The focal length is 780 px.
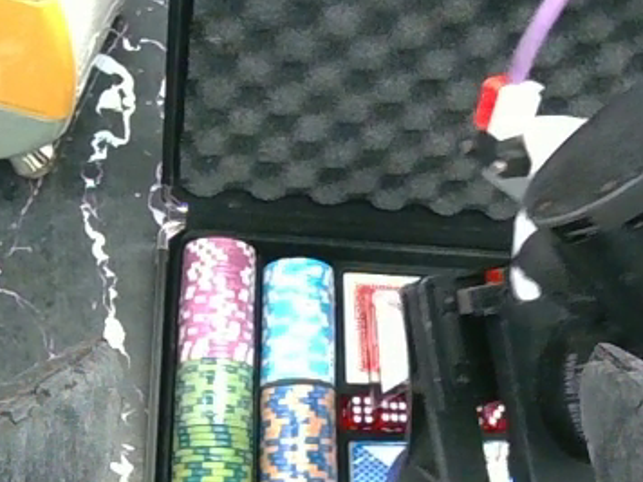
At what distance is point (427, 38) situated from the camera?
0.370 m

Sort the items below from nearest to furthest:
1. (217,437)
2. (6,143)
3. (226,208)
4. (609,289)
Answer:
1. (609,289)
2. (217,437)
3. (6,143)
4. (226,208)

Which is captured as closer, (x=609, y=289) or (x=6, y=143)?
(x=609, y=289)

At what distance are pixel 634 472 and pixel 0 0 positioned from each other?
289 mm

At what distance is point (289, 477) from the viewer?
377 mm

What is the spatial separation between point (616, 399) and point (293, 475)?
0.898 feet

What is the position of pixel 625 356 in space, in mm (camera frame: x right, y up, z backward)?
(52, -20, -130)

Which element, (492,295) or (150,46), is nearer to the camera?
(492,295)

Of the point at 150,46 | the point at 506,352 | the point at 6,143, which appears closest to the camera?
the point at 506,352

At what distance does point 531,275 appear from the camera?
0.877 ft

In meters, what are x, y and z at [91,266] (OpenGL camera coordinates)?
(-0.130, -0.015, -0.450)

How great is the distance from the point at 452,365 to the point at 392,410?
0.485 feet

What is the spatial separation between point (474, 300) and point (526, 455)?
0.057m

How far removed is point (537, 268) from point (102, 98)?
32.9 cm

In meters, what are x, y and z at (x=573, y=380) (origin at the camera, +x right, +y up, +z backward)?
(0.085, -0.047, -0.258)

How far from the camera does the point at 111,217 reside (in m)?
0.465

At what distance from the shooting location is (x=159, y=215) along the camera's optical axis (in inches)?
18.59

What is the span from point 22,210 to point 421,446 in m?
0.274

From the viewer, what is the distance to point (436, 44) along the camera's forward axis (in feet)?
1.224

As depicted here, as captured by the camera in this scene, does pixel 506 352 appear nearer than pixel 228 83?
Yes

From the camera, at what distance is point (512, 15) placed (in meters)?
0.362

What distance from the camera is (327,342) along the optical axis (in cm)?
41.3

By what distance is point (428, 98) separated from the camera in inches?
15.70
